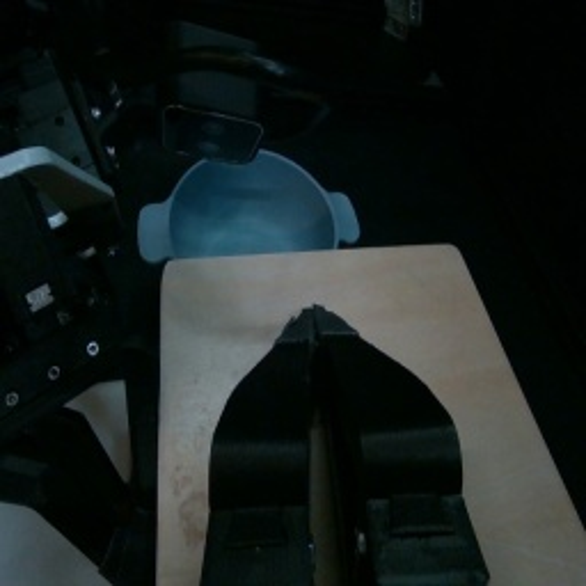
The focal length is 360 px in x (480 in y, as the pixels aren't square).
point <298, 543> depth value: 0.068 m
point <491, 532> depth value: 0.130 m
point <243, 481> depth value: 0.072 m
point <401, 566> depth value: 0.064 m
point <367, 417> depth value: 0.078 m
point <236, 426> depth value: 0.076 m
